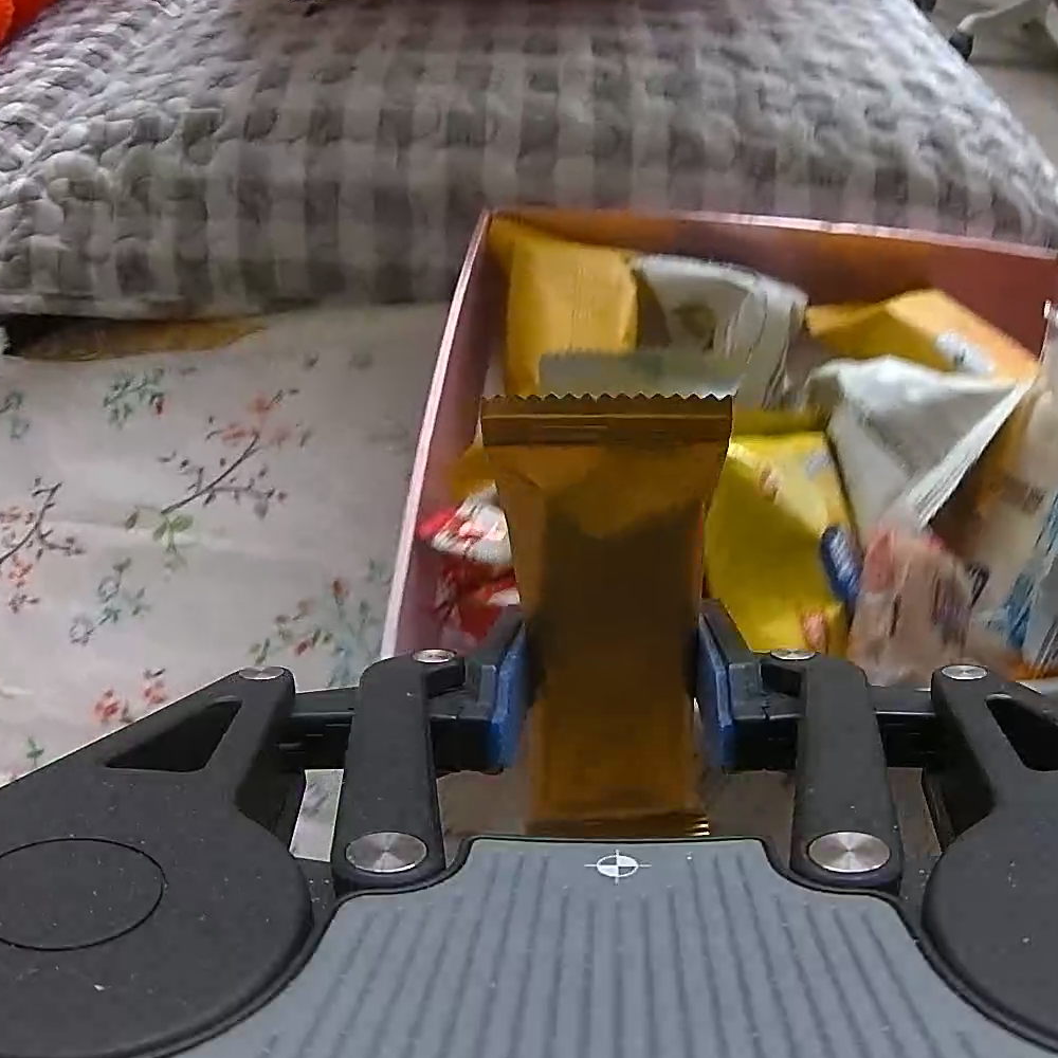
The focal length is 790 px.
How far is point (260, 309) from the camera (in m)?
0.314
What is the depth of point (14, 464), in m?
0.249
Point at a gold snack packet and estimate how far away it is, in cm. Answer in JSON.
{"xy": [567, 294], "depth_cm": 26.0}
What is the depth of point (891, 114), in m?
0.330
